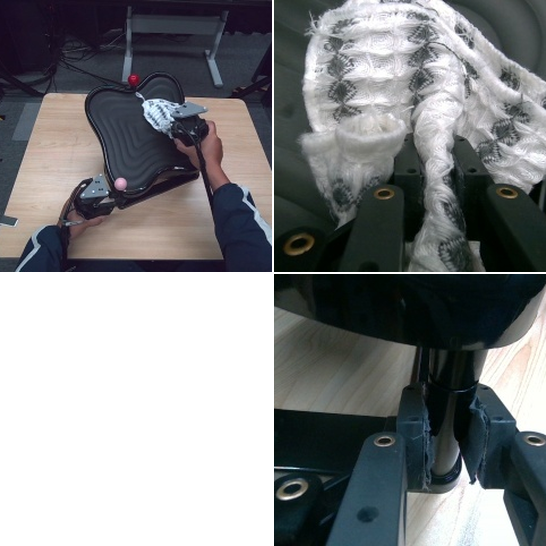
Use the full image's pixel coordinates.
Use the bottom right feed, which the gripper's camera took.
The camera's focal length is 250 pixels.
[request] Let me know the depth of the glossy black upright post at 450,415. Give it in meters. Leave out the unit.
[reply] 0.091
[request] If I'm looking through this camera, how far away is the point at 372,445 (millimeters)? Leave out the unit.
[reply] 74
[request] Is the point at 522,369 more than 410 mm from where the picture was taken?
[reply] no
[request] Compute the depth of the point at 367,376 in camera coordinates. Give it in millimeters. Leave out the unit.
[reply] 186
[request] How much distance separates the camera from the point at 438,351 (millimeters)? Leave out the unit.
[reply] 78
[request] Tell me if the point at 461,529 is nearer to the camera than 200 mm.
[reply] yes
